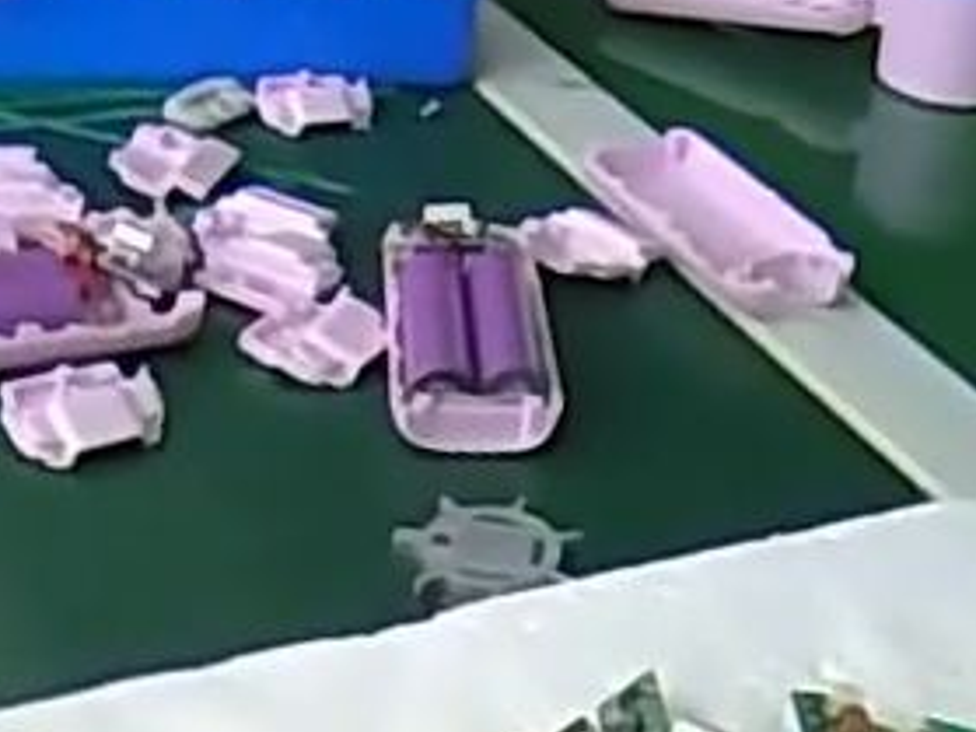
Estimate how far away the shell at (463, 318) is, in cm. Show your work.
Edges: (460, 206), (460, 458)
Real size ~ 6.9 cm
Size in pixels = 458 - 206 = 252 px
Focal length ~ 1980 px
Distance = focal length * real size / size in pixels = 1980 * 6.9 / 252 = 54.2 cm
